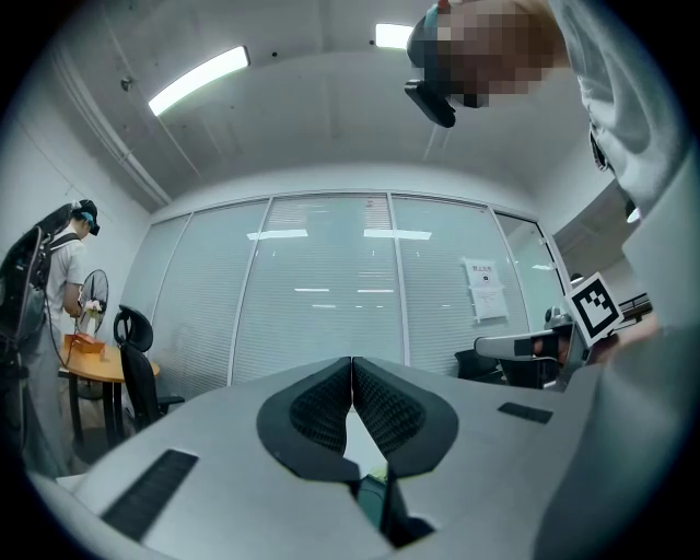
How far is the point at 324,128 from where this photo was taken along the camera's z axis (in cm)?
188.0

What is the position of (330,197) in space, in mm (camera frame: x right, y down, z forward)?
(-197, -804, 1520)

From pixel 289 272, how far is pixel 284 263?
98 mm

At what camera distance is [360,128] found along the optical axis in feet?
6.177

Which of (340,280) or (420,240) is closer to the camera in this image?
(340,280)

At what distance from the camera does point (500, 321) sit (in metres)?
1.043

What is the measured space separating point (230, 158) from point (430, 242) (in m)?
3.308

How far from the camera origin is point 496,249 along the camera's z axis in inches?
51.38

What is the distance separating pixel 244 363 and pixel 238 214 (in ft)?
4.710

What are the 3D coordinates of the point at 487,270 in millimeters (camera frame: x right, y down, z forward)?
(1200, -73, 1213)

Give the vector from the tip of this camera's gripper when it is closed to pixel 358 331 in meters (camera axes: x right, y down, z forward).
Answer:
(0.039, 0.288, 0.922)

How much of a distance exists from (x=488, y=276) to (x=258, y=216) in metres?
2.197

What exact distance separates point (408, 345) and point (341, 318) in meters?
0.469

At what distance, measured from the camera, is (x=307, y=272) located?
1197mm

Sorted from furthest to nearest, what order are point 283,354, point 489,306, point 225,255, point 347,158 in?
1. point 347,158
2. point 225,255
3. point 489,306
4. point 283,354

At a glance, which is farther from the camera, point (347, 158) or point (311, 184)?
point (347, 158)

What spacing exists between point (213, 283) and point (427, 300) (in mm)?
1723

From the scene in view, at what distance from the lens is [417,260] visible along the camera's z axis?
4.087 ft

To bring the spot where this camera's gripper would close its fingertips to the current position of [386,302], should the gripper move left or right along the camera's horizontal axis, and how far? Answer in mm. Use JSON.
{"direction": "right", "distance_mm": 236}

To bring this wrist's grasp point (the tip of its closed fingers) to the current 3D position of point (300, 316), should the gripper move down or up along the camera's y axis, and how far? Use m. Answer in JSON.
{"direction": "down", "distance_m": 0.201}

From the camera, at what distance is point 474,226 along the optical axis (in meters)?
1.408

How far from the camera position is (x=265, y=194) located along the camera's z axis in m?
1.565

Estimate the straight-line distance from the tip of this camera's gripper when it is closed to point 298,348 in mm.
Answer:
1024

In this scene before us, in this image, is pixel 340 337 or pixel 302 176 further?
pixel 302 176

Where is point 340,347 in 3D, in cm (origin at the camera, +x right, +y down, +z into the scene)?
(-6.4, 43.1, 99.5)

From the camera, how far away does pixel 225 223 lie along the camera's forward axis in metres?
1.440

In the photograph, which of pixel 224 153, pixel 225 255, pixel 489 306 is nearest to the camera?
pixel 489 306
